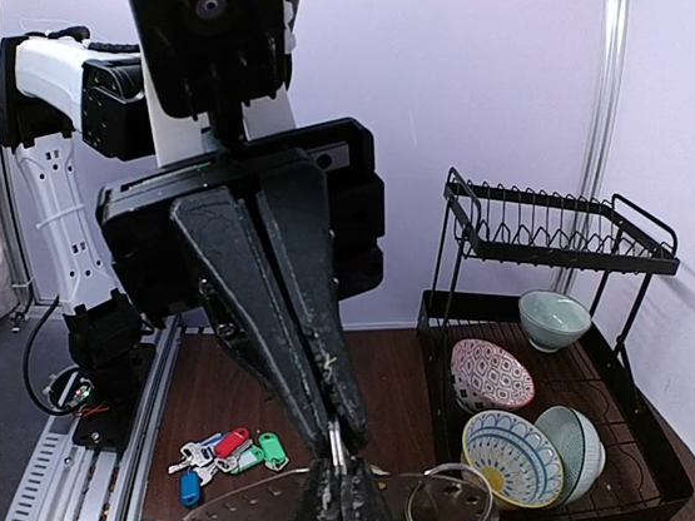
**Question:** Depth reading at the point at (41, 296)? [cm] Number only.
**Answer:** 63.1

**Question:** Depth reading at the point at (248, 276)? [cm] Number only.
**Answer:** 10.6

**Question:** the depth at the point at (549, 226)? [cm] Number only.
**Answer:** 67.6

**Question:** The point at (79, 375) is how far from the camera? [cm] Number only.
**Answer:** 50.3

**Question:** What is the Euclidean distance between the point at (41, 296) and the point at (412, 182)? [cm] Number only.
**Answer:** 68.2

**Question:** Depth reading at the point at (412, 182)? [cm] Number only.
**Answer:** 65.1

